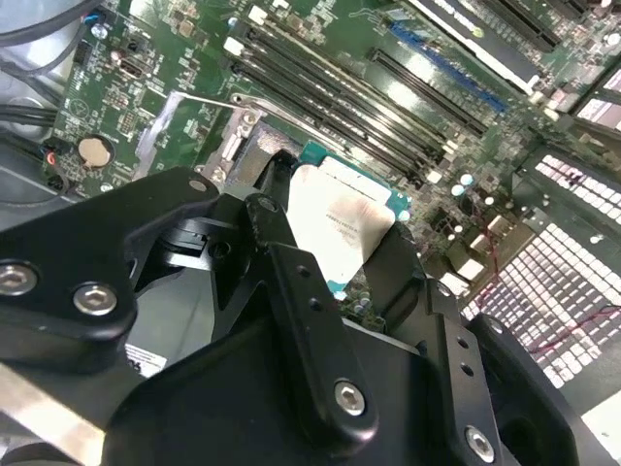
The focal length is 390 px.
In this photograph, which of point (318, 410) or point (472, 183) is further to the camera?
point (472, 183)

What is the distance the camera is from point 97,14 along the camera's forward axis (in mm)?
216

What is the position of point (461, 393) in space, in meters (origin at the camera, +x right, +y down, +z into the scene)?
(0.032, 0.034, 0.079)

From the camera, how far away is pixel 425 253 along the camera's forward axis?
30.6 cm

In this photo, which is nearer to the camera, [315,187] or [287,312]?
[287,312]

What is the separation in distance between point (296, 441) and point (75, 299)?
0.04m

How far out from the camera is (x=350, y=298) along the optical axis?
1.068 ft

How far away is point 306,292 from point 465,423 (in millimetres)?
40

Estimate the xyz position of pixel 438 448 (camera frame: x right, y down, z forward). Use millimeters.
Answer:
(23, 40, 69)

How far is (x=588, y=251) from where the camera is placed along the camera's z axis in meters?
0.22

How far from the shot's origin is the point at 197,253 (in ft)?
0.35

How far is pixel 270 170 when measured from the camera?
0.15 m

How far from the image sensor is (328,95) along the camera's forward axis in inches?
9.64

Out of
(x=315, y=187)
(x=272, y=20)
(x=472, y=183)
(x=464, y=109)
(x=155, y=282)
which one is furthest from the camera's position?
(x=472, y=183)

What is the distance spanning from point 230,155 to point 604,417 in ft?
0.80

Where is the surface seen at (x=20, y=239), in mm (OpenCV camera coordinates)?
(-50, 2, 66)

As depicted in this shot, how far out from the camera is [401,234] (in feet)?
0.48

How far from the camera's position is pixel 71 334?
5.7cm

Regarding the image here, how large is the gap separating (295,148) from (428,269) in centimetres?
14.1

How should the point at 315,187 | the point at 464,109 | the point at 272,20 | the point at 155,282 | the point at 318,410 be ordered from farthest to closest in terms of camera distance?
the point at 464,109 → the point at 272,20 → the point at 315,187 → the point at 155,282 → the point at 318,410

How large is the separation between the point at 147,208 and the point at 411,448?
75 mm

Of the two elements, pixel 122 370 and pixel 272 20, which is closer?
pixel 122 370

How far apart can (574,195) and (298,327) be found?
0.710ft
